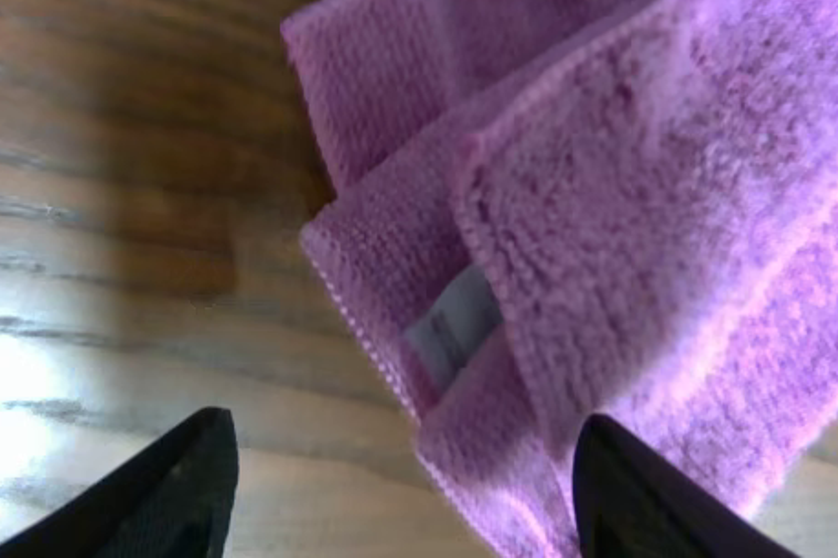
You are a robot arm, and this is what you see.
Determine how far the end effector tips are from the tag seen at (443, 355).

About 20 millimetres.

